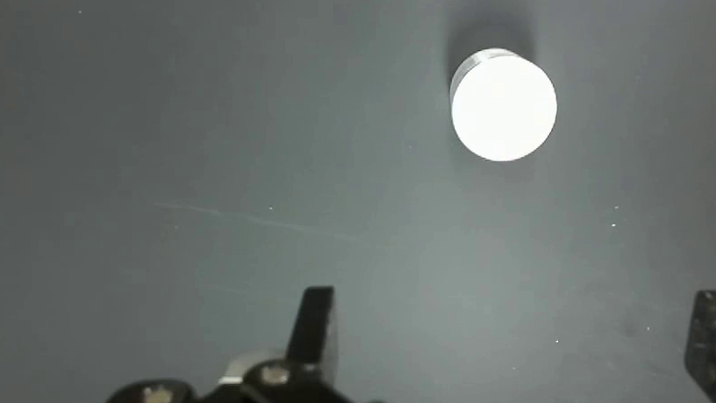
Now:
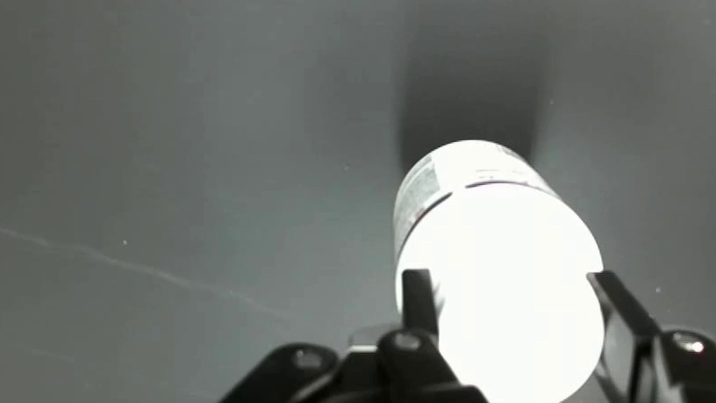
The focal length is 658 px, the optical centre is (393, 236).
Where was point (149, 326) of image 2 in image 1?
[287, 262]
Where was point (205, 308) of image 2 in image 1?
[323, 246]
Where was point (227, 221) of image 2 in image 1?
[335, 187]
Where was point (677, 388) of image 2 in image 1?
on the gripper
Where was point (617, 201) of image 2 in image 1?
[584, 150]
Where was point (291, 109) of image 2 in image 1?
[372, 112]
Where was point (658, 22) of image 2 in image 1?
[596, 36]
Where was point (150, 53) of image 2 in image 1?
[282, 85]
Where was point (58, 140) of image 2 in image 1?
[226, 145]
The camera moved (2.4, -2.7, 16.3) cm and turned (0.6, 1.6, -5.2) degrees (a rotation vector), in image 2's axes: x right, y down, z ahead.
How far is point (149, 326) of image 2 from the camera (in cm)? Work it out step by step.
In image 1: (287, 262)
Lens distortion: small
With the camera's turn undone = (287, 262) rotated by (-0.6, -1.6, 5.2) degrees = (266, 258)
Parallax in x = 266 − 149 = 117 px
Pixels from centre = 266 − 393 = -127 px
Depth = (focal length × move right − pixels from centre × move ahead) ÷ parallax = (658 × 2.4 − (-127) × 16.3) ÷ 117 = (1579.2 − (-2070.1)) ÷ 117 = 3649.3 ÷ 117 = 31.2 cm
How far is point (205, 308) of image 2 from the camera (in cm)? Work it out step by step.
In image 1: (323, 246)
Lens distortion: small
With the camera's turn undone = (323, 246) rotated by (-0.6, -1.6, 5.2) degrees = (303, 246)
Parallax in x = 303 − 205 = 98 px
Pixels from centre = 303 − 393 = -90 px
Depth = (focal length × move right − pixels from centre × move ahead) ÷ parallax = (658 × 2.4 − (-90) × 16.3) ÷ 98 = (1579.2 − (-1467)) ÷ 98 = 3046.2 ÷ 98 = 31.1 cm
